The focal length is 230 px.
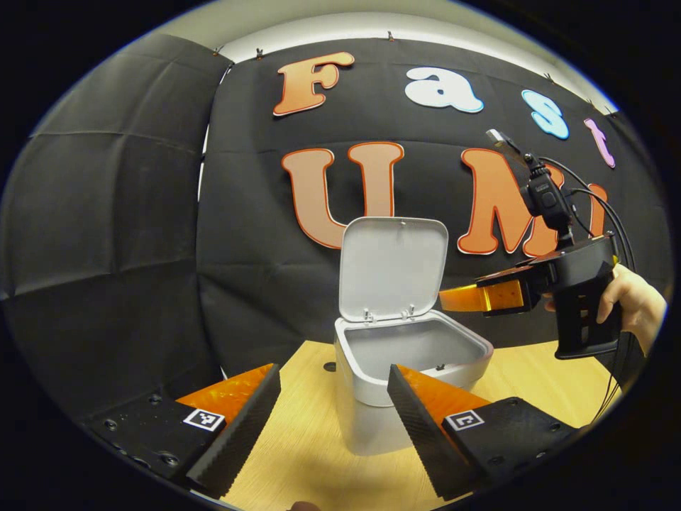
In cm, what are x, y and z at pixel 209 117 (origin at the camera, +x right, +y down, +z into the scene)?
(-47.3, -58.3, 58.2)

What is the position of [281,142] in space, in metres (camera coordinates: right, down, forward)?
(-0.174, -0.391, 0.594)

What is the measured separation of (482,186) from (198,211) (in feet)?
2.857

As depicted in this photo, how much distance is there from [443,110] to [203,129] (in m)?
0.785

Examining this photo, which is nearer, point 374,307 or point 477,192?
point 374,307

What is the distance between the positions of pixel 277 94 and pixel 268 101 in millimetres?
40

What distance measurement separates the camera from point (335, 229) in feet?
2.045

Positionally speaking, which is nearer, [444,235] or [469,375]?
[469,375]

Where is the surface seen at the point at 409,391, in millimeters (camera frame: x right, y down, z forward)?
(38, 82, 97)

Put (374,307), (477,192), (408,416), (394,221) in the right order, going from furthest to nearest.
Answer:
(477,192) > (374,307) > (394,221) > (408,416)

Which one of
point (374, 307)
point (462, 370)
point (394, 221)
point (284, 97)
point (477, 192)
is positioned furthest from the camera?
point (284, 97)

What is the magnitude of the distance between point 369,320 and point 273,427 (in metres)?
0.371

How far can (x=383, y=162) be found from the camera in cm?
51.8

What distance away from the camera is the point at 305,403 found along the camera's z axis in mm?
461

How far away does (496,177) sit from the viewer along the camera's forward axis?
0.476 meters

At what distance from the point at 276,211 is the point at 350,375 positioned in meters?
0.552

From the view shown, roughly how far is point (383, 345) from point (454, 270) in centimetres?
31.4

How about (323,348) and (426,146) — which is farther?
(323,348)

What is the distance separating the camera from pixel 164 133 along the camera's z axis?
423mm

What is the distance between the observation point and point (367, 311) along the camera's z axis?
1.394 ft

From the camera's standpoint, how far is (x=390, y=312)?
17.32 inches

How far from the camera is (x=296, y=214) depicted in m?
0.651

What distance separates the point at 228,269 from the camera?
2.236ft
